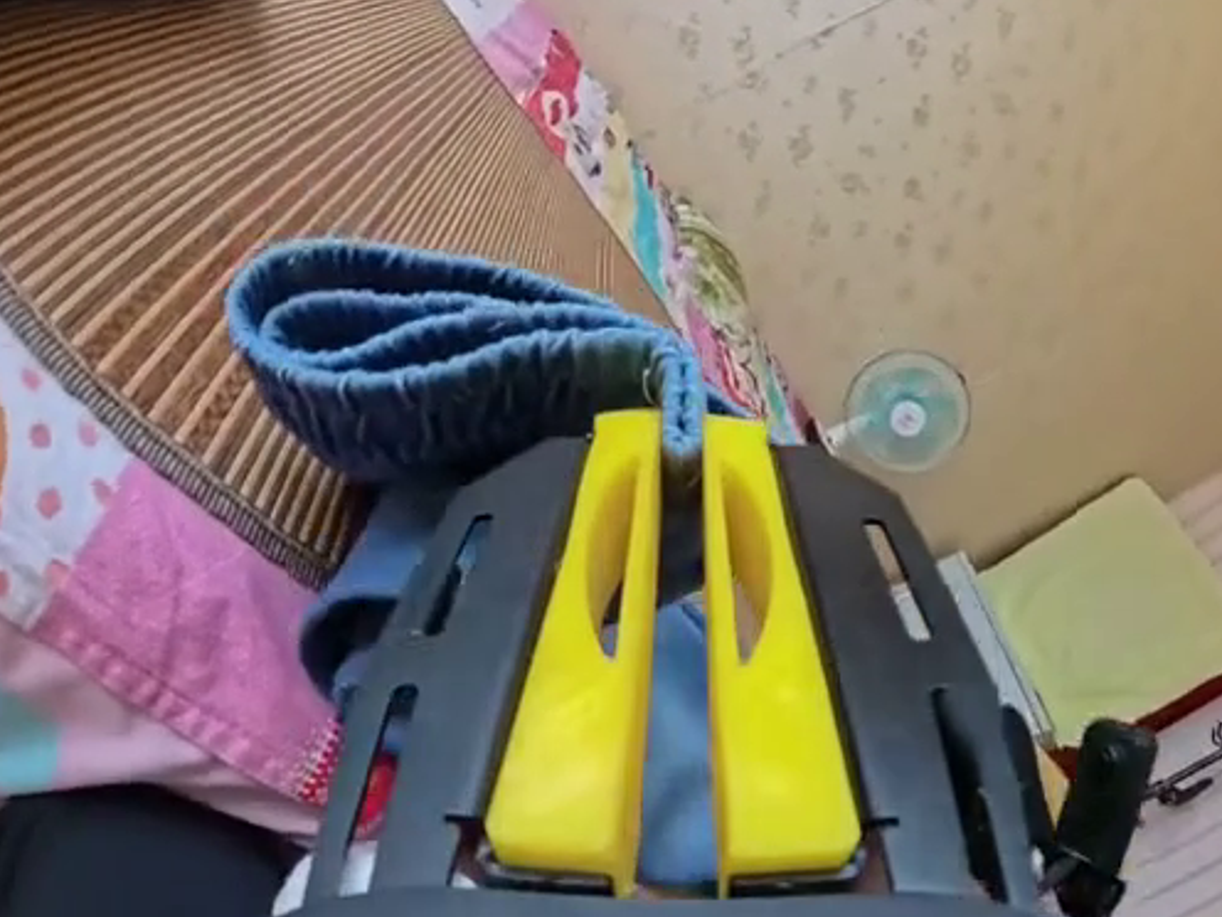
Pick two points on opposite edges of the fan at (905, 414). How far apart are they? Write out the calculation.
Real span ~ 33.7 cm
Edge pixels: (850, 384), (958, 443)
Span in the image = sqrt((958 - 850)**2 + (443 - 384)**2) = 123 px
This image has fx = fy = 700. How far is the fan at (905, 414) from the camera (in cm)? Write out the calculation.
Distance = focal length * real span / span in the image = 700 * 33.7 / 123 = 191.8 cm
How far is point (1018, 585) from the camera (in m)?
2.45
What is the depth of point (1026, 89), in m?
1.54
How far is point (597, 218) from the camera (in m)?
0.96
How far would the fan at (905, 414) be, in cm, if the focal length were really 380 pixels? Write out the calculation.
Distance = focal length * real span / span in the image = 380 * 33.7 / 123 = 104.1 cm
